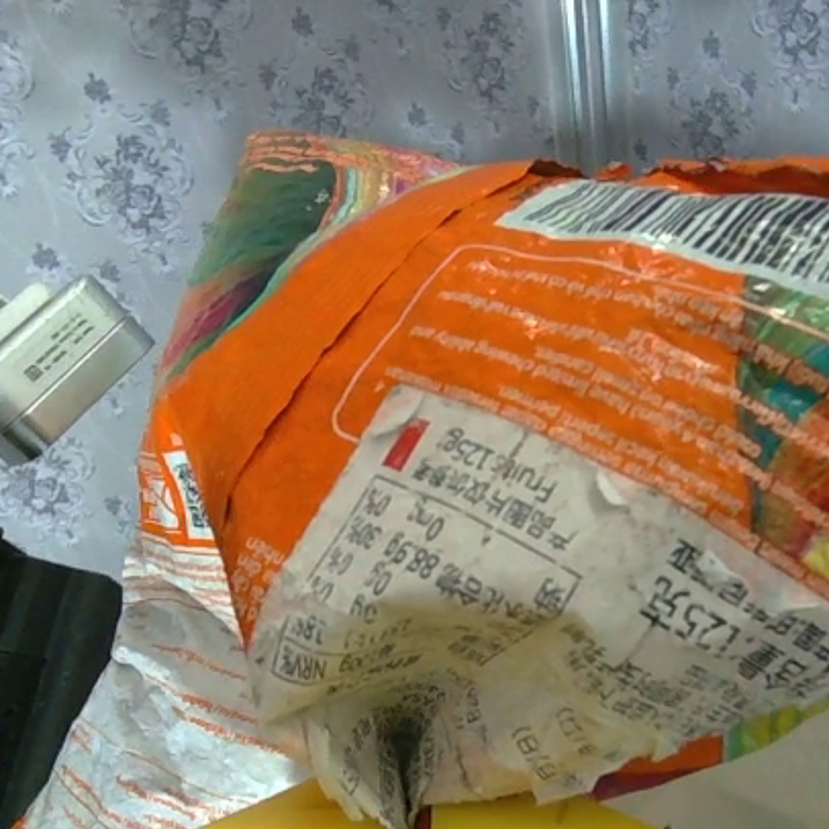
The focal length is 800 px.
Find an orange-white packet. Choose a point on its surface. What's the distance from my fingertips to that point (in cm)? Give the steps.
Where the fingertips would meet: pixel (414, 792), depth ≈ 9.3 cm
Orange-white packet: pixel (566, 409), depth ≈ 6.5 cm
Ahead = object depth - fingertip depth = 6.5 - 9.3 = -2.8 cm
Right of the fingertips ≈ 1.2 cm
Down from the fingertips ≈ -4.2 cm
Total distance = √(ahead² + right² + down²) = √((-2.8)² + 1.2² + (-4.2)²) = 5.2 cm
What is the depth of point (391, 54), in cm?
45.5
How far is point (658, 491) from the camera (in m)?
0.062
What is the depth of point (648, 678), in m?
0.064
